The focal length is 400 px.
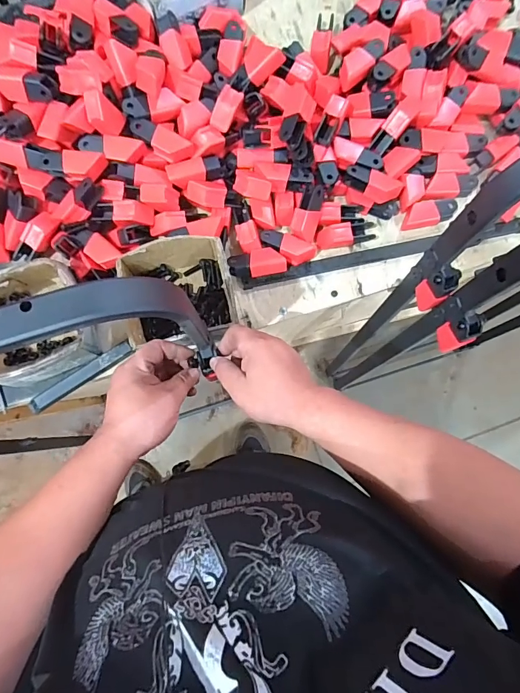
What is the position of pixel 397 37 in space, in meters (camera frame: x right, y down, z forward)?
(0.220, -0.494, 0.646)

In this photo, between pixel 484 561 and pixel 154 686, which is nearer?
pixel 154 686

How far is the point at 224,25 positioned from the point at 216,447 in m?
1.08

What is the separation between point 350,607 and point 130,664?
13.1 cm

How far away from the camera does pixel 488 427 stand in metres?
1.43

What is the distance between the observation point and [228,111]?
0.57 meters

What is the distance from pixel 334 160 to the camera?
60.9cm

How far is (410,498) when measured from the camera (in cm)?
34.4

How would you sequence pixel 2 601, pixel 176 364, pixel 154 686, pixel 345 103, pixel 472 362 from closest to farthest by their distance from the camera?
pixel 154 686 < pixel 2 601 < pixel 176 364 < pixel 345 103 < pixel 472 362

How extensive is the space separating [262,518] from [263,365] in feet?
0.53

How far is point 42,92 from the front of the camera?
1.762 ft

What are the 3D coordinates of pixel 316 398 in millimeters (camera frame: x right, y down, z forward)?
(56, 51, 401)

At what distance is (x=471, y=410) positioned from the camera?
141.8 centimetres

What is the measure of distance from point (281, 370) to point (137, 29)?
570mm

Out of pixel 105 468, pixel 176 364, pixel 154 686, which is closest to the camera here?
pixel 154 686

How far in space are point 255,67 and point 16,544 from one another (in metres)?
0.67

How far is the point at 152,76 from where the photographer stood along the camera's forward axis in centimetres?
53.7

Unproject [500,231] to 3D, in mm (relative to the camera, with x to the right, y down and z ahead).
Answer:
(389, -186, 652)

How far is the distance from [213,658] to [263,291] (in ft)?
1.60

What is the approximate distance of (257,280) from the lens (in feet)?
2.02

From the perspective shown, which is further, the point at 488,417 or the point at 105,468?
the point at 488,417

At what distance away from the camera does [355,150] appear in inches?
23.79

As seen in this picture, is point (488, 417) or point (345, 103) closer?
point (345, 103)
